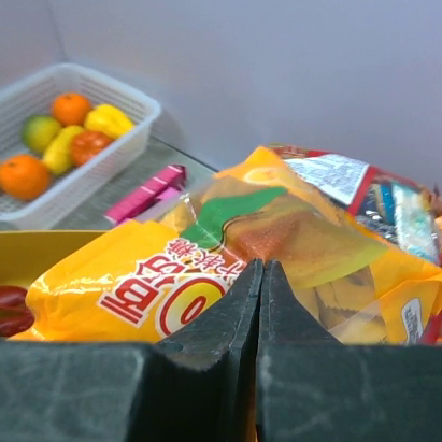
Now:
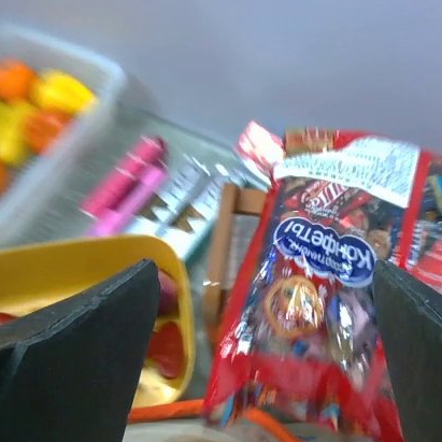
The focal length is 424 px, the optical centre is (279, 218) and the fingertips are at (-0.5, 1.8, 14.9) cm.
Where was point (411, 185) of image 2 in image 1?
[356, 189]
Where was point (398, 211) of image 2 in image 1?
[342, 205]
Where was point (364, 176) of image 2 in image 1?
[318, 177]
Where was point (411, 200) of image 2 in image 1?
[354, 199]
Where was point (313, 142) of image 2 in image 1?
[289, 155]
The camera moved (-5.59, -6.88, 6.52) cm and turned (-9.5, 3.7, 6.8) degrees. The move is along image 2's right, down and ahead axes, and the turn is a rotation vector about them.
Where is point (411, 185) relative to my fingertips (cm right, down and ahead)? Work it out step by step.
Match in image 1: (356, 189)
Lens distortion: small
Corrected for the turn = (356, 189) rotated by (9.5, -3.7, -6.8) degrees = (321, 110)
Shift in x = 321 - 411 = -90 px
Pixels from centre = 321 - 279 = 42 px
Depth = (focal length * move right - pixels from centre * move ahead) / shift = (424 * (-5.59) - 42 * 6.52) / (-90) = (-2370.16 - 273.84) / (-90) = -2644 / (-90) = 29.4 cm
Right of the camera = (x - centre x) * depth / focal length = (411 - 279) * 29.4 / 424 = 9.2 cm
Down from the camera = (y - centre y) * depth / focal length = (185 - 218) * 29.4 / 424 = -2.3 cm
Offset = (right, down, depth) - fingertips = (9.2, -2.3, 29.4) - (-0.5, 1.8, 14.9) = (9.7, -4.1, 14.5) cm
Would the fingertips close on that exact spot? no
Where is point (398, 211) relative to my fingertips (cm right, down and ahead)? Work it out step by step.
Match in image 1: (342, 205)
Lens distortion: small
Corrected for the turn = (342, 205) rotated by (9.5, -3.7, -6.8) degrees = (309, 128)
Shift in x = 309 - 398 = -89 px
Pixels from centre = 309 - 279 = 30 px
Depth = (focal length * move right - pixels from centre * move ahead) / shift = (424 * (-5.59) - 30 * 6.52) / (-89) = (-2370.16 - 195.6) / (-89) = -2565.76 / (-89) = 28.8 cm
Right of the camera = (x - centre x) * depth / focal length = (398 - 279) * 28.8 / 424 = 8.1 cm
Down from the camera = (y - centre y) * depth / focal length = (211 - 218) * 28.8 / 424 = -0.5 cm
Offset = (right, down, depth) - fingertips = (8.1, -0.5, 28.8) - (-0.5, 1.8, 14.9) = (8.6, -2.3, 13.9) cm
Would the fingertips close on that exact spot? no
